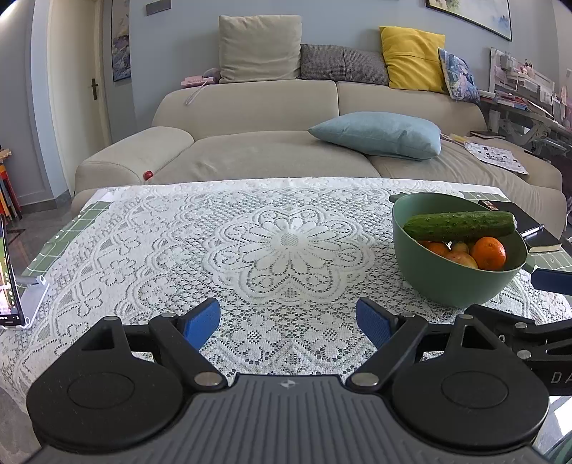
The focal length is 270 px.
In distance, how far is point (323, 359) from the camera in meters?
0.237

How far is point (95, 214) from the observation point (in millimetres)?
526

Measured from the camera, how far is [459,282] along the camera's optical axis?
229 millimetres

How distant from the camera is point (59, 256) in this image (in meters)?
0.378

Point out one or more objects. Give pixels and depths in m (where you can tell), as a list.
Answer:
- stand (37, 292)
- beige sofa (271, 118): 1.233 m
- bowl (454, 281): 0.232 m
- cucumber (460, 225): 0.283 m

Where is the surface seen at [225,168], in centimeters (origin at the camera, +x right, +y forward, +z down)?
(-17.8, 73.6, -20.2)

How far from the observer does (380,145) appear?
0.794 meters

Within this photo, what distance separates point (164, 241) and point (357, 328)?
1.073ft

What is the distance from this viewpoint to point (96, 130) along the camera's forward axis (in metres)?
2.161

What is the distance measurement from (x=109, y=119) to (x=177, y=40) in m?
1.709

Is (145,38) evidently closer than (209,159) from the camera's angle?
No

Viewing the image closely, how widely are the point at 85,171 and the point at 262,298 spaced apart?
0.849 meters

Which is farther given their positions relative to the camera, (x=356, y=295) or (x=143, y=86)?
(x=143, y=86)

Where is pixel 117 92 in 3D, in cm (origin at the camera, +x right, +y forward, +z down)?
(-178.4, 206.5, -153.7)

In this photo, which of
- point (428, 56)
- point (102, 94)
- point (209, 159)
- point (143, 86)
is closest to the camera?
point (209, 159)

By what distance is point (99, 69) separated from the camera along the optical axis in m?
1.870

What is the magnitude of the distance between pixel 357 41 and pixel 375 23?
18.3 cm

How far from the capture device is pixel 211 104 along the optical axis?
120.8 centimetres
